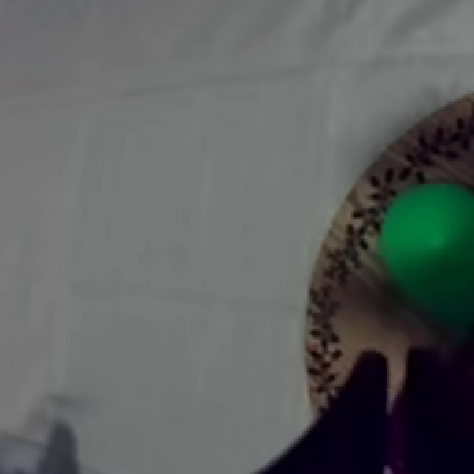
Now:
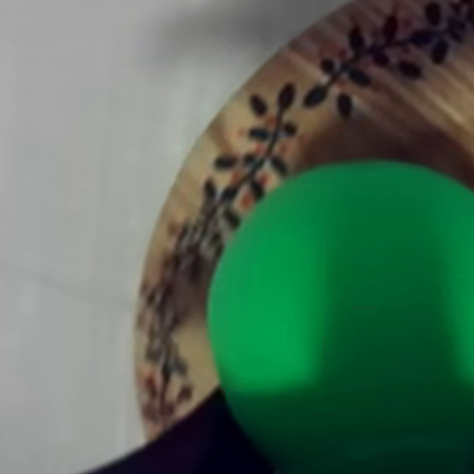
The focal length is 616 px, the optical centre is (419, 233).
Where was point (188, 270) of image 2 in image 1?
[338, 277]
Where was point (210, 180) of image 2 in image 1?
[350, 224]
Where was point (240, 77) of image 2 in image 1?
[361, 169]
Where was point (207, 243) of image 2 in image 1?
[349, 260]
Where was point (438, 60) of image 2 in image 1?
[466, 148]
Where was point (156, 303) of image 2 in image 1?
[319, 300]
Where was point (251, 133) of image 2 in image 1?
[372, 196]
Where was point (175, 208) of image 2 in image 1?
[330, 242]
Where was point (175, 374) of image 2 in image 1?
[330, 343]
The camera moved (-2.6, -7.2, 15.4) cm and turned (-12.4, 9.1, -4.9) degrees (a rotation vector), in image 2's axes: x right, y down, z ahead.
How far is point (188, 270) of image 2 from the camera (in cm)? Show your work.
Match in image 1: (338, 277)
Lens distortion: too large to triangulate
Depth ≈ 20.1 cm
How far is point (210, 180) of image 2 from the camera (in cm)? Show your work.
Match in image 1: (350, 224)
Lens distortion: too large to triangulate
Depth ≈ 19.5 cm
